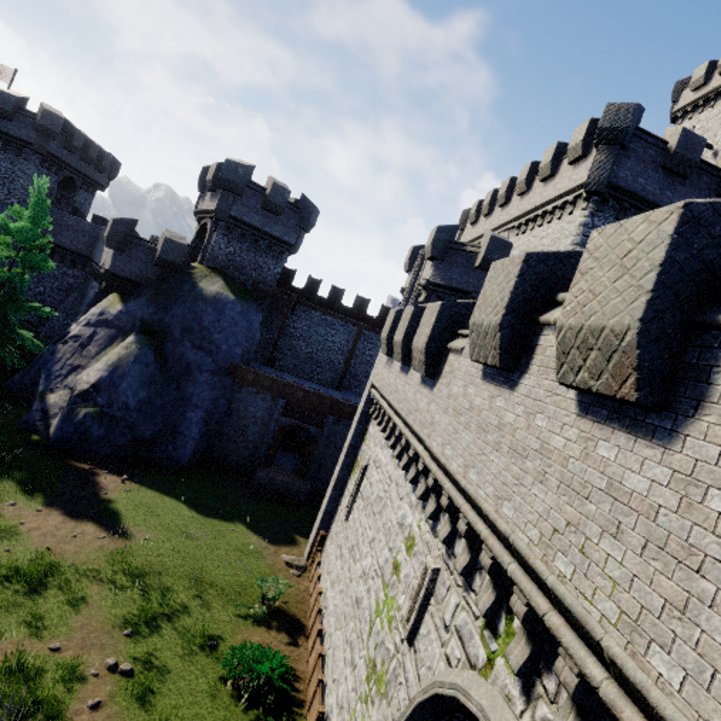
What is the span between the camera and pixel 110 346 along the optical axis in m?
25.0

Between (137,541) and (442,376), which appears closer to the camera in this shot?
(442,376)

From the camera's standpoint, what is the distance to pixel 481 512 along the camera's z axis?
21.2 feet

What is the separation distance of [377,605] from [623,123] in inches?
827

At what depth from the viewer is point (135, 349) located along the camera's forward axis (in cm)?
2433

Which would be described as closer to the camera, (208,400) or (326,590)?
(326,590)

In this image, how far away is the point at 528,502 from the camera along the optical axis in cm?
537

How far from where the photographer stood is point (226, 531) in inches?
794

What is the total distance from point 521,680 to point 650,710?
2.40m

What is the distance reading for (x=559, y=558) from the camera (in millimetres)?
4535

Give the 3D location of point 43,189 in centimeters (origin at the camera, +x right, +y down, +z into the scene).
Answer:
(-1655, -901, 2454)

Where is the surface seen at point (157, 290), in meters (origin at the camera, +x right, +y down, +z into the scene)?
(-11.73, -4.11, 27.01)

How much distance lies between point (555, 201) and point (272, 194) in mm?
17246

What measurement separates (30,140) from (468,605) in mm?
42607

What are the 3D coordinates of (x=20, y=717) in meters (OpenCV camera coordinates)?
(-7.15, 7.52, 10.33)

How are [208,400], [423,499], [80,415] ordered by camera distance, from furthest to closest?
[208,400]
[80,415]
[423,499]

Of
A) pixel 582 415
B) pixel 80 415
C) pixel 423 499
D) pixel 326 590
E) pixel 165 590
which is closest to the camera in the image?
pixel 582 415

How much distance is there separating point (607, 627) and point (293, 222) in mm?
30560

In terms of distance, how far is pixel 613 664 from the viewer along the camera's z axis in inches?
139

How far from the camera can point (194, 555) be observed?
58.0 feet

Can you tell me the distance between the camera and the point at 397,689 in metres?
8.24

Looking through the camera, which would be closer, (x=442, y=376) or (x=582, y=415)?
(x=582, y=415)

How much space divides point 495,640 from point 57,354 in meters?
26.5
